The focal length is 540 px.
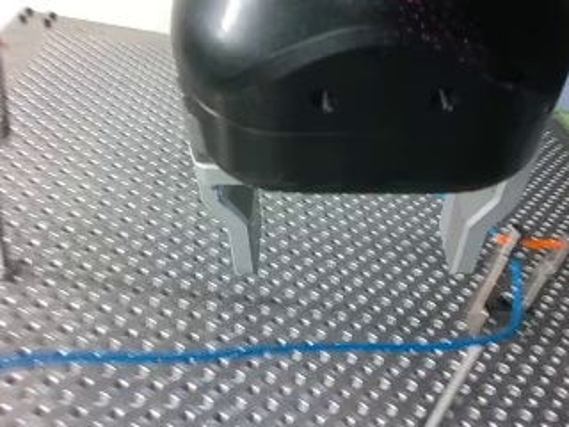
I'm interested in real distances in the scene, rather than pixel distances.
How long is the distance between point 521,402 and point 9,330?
0.35 metres

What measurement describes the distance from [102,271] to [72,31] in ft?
1.58

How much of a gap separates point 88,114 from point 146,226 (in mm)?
198

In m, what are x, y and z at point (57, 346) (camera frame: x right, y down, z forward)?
(-0.143, 0.084, 0.348)

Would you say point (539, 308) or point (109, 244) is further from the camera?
point (539, 308)

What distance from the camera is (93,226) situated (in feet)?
1.46

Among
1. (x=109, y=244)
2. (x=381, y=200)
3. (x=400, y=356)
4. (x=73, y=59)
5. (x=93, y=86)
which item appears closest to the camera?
(x=400, y=356)

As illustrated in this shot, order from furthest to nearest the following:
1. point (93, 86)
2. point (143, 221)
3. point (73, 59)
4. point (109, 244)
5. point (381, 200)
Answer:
point (73, 59)
point (93, 86)
point (381, 200)
point (143, 221)
point (109, 244)

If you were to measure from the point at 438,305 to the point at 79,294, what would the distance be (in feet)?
0.92

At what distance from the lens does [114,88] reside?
648 millimetres

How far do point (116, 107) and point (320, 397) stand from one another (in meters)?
0.41

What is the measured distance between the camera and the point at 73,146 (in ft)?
1.75

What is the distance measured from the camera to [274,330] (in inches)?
15.35

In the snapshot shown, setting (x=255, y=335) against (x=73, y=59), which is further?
(x=73, y=59)

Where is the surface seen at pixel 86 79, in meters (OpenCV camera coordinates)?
(-0.232, -0.157, 0.653)

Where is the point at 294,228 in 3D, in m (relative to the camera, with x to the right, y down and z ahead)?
(0.009, 0.014, 0.493)

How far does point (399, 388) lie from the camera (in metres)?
0.37

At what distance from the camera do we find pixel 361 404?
353 millimetres

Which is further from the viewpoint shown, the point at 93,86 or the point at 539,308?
the point at 93,86

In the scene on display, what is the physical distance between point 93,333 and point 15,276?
77 mm

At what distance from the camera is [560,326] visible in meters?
0.45

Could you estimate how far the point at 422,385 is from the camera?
37.4cm

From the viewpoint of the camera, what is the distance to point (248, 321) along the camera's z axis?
39.8 cm
